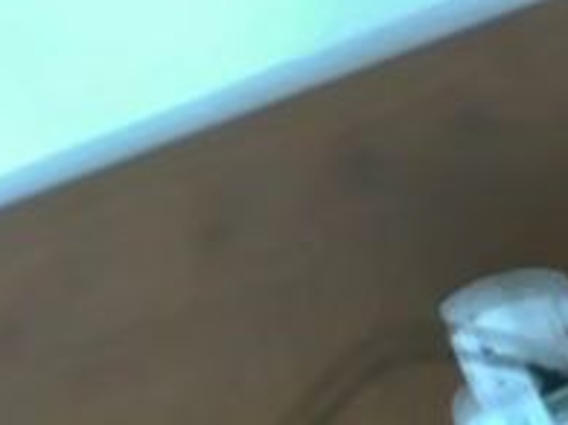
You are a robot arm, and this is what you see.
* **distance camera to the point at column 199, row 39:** 22.5 inches
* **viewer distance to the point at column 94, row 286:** 22.1 inches
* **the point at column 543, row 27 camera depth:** 22.7 inches
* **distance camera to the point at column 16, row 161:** 24.1 inches
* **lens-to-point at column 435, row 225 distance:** 20.4 inches
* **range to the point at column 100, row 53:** 22.1 inches
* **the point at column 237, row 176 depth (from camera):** 22.7 inches
